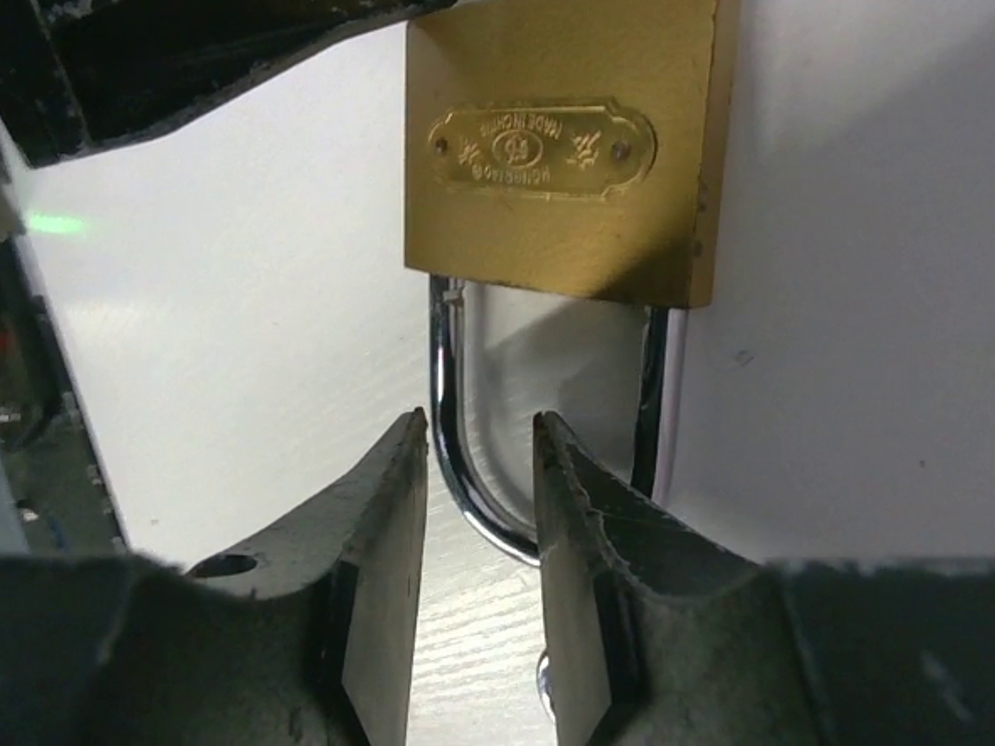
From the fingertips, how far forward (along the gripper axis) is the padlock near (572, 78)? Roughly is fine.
About 3 centimeters.
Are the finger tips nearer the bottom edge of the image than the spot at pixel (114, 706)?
No.
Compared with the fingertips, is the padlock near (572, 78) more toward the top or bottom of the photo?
The padlock near (572, 78) is closer to the top edge than the fingertips.
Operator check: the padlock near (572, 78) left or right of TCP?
Right, judging by the image.
